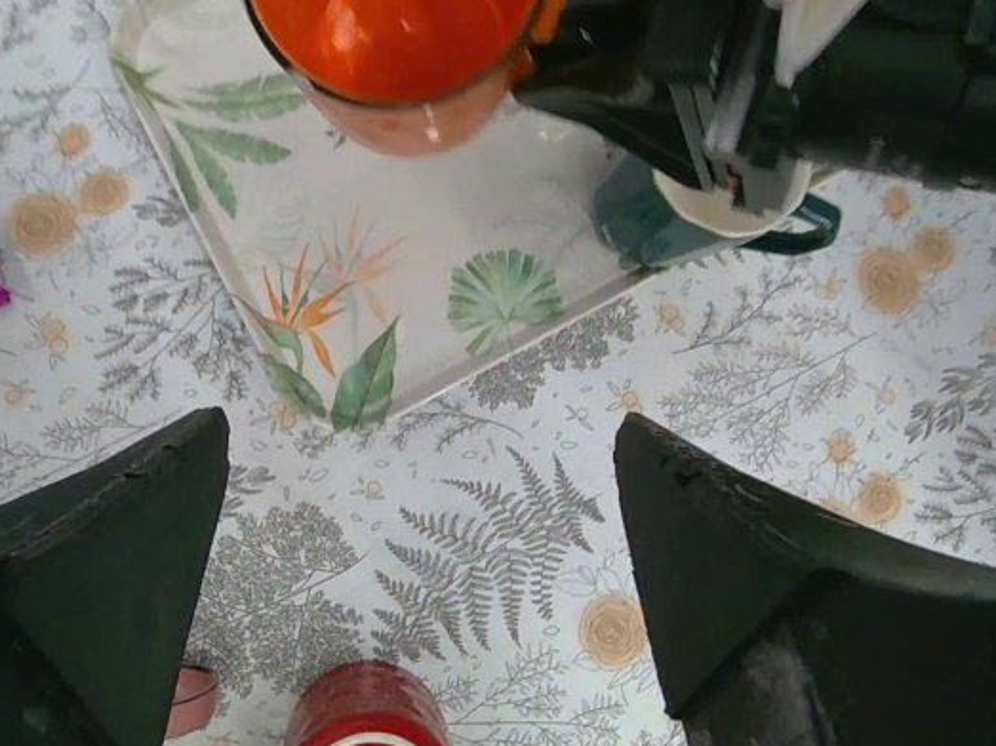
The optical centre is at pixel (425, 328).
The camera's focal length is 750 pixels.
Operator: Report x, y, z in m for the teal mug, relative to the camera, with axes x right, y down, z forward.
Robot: (0.116, -0.054, 0.371)
